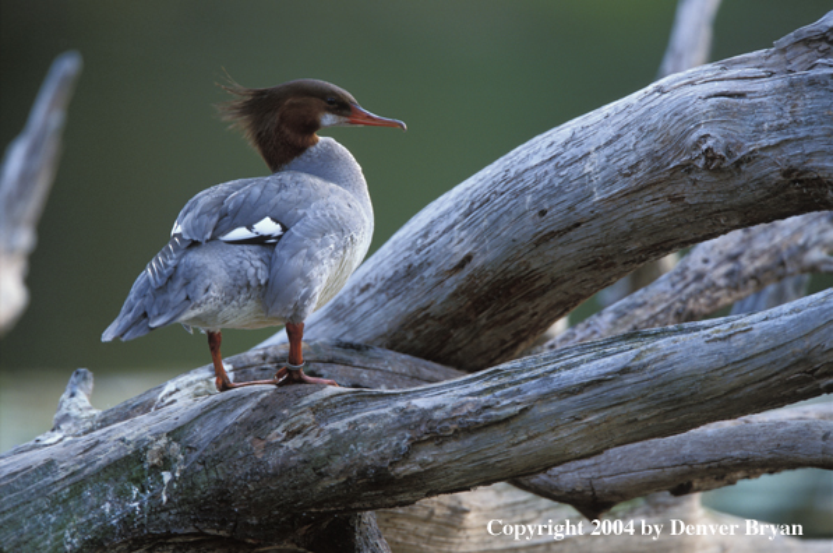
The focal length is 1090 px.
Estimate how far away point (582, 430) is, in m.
1.31
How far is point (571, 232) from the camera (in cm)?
165.9
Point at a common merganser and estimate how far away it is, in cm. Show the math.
Location: (264, 231)
Edge pixels: (203, 328), (350, 97)
Apparent size = √((350 − 203)² + (328 − 97)²) = 274 px
Physical size ≈ 38.0 cm
Distance = focal length × physical size / apparent size = 1090 × 38.0 / 274 = 151.2 cm
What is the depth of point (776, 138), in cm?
146.5
